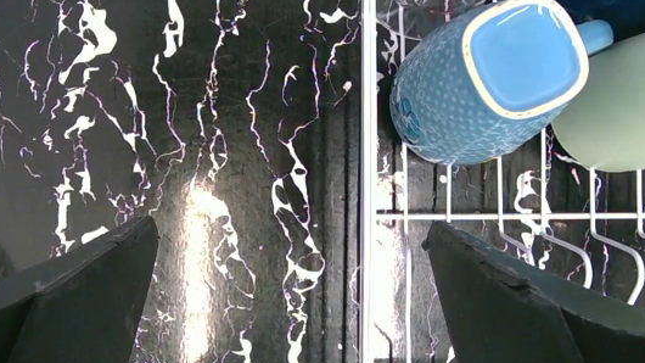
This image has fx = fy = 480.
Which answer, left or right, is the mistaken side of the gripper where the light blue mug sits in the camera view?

Left.

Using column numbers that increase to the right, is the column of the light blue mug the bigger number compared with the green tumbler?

No.

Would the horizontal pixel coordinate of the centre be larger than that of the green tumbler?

No.

